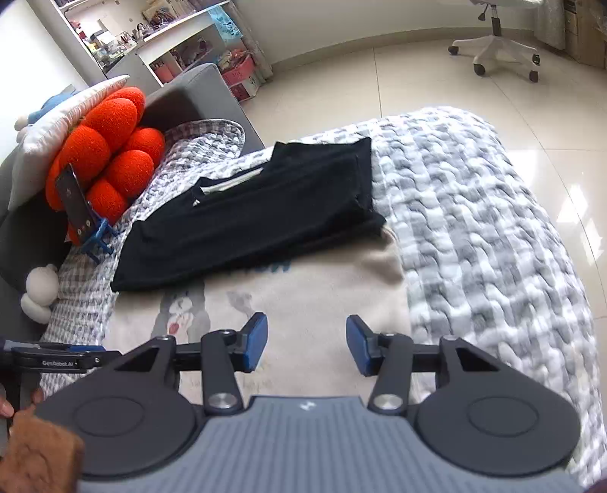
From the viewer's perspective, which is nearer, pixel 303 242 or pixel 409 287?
pixel 409 287

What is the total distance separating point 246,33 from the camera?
1481 millimetres

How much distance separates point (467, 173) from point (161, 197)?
1.693ft

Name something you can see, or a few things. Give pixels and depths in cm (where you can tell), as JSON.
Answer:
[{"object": "white plush", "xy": [38, 292]}, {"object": "black garment", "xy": [258, 216], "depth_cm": 31.3}]

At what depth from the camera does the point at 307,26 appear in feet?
4.918

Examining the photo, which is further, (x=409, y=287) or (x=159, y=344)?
(x=409, y=287)

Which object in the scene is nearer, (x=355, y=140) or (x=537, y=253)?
(x=537, y=253)

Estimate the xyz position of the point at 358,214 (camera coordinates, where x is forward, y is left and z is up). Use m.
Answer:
(0.246, -0.047, 0.033)

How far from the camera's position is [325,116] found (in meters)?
1.216

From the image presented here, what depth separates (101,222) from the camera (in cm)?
47.8

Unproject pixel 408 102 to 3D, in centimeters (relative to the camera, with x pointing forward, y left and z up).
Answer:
(105.0, -44.9, 65.1)

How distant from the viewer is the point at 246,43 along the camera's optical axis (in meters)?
1.548

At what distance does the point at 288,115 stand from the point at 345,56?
0.769 m

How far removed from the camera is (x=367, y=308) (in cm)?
21.6

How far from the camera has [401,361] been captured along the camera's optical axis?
0.075m

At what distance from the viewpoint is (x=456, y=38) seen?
4.340ft

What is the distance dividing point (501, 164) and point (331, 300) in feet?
0.793

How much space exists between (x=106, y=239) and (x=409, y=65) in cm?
162.8
